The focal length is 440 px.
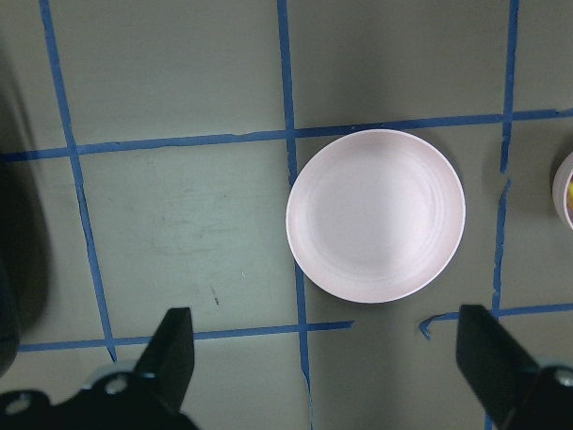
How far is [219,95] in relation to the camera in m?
0.470

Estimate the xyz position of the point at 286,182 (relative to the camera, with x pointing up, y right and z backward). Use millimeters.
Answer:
(37, -1, -496)

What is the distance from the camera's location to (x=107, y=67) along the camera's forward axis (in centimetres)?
46.1

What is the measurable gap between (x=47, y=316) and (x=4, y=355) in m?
0.071

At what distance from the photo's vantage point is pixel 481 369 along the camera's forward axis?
0.414 ft

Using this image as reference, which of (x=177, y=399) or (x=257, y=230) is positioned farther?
(x=257, y=230)

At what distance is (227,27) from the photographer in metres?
0.452

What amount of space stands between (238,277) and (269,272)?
3.7 cm

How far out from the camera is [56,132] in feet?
1.567

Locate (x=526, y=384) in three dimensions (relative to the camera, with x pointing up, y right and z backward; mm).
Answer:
(-40, 57, -105)

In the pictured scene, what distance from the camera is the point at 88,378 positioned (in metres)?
0.561

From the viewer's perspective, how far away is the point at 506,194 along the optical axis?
50.2 centimetres

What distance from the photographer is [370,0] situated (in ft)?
1.465

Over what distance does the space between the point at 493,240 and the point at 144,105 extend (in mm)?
425

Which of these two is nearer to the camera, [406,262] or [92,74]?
[92,74]

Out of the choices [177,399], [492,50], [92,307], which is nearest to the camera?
[177,399]

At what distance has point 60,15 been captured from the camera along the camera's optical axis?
44.7cm

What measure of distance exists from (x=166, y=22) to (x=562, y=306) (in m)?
0.568

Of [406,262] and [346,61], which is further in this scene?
[406,262]

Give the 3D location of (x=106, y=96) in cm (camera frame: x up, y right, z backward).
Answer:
(12.6, -19.2, -46.9)

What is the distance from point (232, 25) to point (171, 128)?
12.5 cm

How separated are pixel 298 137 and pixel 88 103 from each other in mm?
227

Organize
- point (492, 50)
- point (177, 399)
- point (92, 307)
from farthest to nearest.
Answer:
point (92, 307) → point (492, 50) → point (177, 399)
